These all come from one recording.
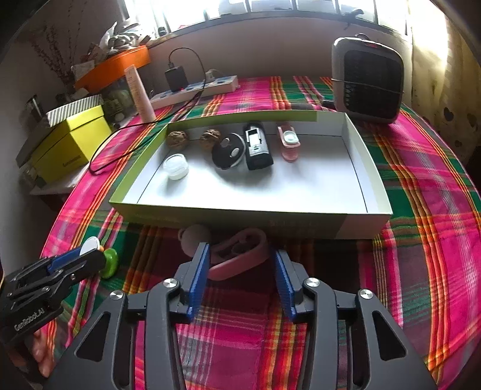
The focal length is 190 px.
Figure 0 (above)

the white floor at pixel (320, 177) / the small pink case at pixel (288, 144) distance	0.05 metres
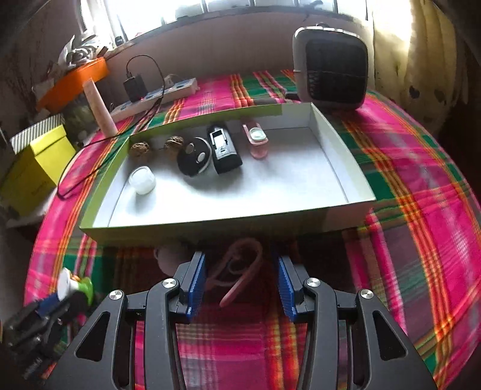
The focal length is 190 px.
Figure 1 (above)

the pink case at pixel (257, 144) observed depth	0.17 metres
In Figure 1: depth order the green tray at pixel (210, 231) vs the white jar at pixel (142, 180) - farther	the white jar
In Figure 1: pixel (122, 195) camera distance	0.19 metres
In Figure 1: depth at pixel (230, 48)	0.41 metres
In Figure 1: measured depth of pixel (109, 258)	0.14 metres
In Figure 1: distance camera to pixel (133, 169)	0.21 metres
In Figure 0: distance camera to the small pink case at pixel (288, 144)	0.18 metres
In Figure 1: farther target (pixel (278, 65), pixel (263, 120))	pixel (278, 65)
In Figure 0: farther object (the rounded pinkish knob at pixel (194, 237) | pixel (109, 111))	pixel (109, 111)
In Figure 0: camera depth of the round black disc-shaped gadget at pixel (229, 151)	0.19 metres
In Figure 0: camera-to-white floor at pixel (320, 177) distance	0.17 metres
